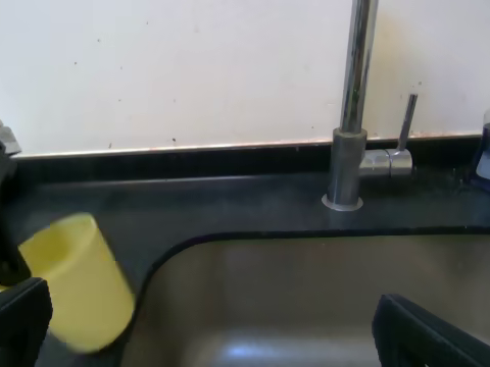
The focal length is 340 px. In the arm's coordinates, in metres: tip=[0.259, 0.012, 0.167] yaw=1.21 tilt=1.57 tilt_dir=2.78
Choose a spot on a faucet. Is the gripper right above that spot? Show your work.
Faucet: at (355, 102)
Where the gripper would land: below the image
Error right in the image ≈ 0.147 m
Error up in the image ≈ 0.298 m
Image right, in the arm's axes = (cos(yaw), sin(yaw)) = (cos(1.21), sin(1.21)) = (0.353, 0.936)
Image up, in the arm's axes = (-sin(yaw), cos(yaw)) = (-0.936, 0.353)
Move = error right · image right + error up · image up = 0.147 · (0.353, 0.936) + 0.298 · (-0.936, 0.353) = (-0.227, 0.243) m
Goal = tip + move = (0.259, 0.012) + (-0.227, 0.243) = (0.032, 0.255) m
Distance to move = √((-0.227)² + 0.243²) = 0.333 m
Lined up (within 0.02 m)? 0.333 ≥ 0.02, so no
